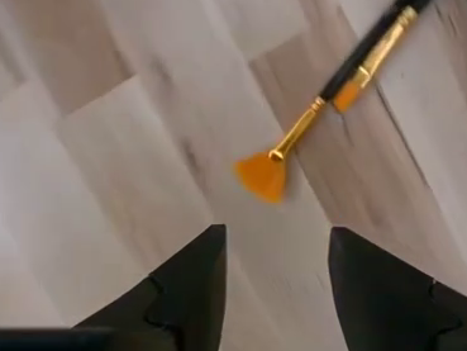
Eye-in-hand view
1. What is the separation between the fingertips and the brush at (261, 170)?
73 mm
